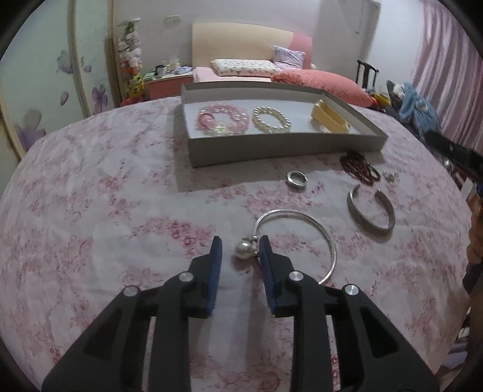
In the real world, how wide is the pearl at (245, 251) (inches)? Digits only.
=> 0.5
